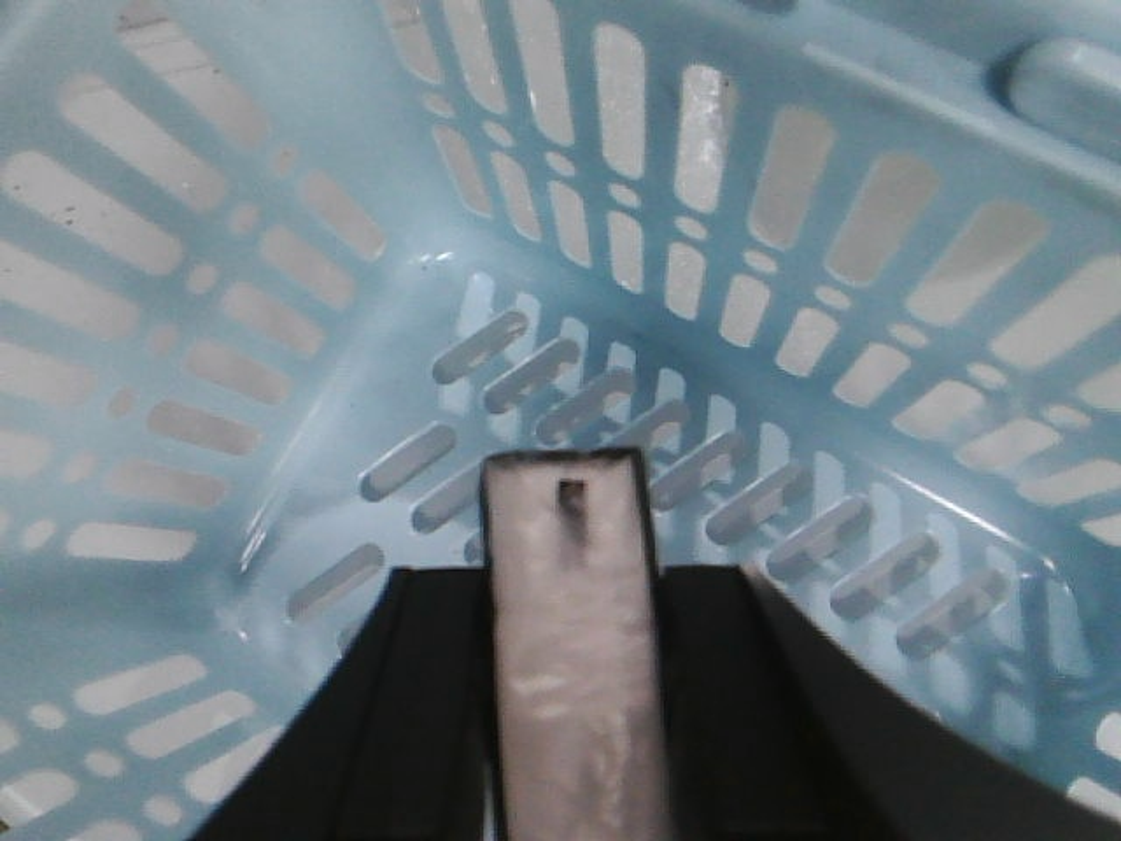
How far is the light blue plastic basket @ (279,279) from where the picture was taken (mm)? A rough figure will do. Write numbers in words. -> two hundred fifty-two millimetres
